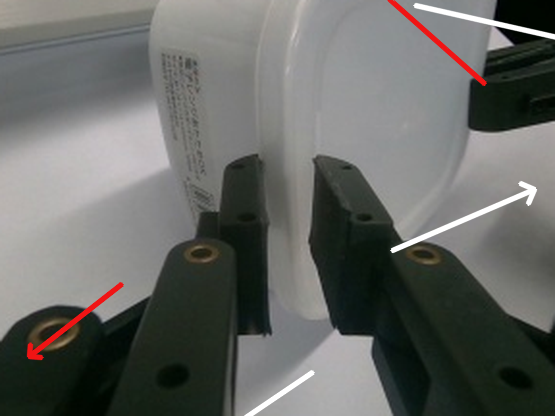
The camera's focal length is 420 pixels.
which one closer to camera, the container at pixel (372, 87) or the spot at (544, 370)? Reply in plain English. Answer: Looking at the container at pixel (372, 87) and the spot at (544, 370), what sits nearer the lens is the spot at (544, 370).
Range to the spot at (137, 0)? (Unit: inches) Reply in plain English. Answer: Relative to the camera, the spot at (137, 0) sits at a depth of 8.4 inches.
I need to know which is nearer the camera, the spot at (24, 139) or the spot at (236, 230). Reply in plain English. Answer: Comparing the spot at (24, 139) and the spot at (236, 230), the smaller distance from the camera belongs to the spot at (236, 230).
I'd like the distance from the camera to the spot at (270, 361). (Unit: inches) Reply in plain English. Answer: Relative to the camera, the spot at (270, 361) sits at a depth of 6.4 inches.
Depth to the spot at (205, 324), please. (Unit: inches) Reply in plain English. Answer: The estimated depth of the spot at (205, 324) from the camera is 2.3 inches.
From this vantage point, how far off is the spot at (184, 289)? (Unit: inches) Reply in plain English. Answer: The distance from the camera to the spot at (184, 289) is 2.6 inches.
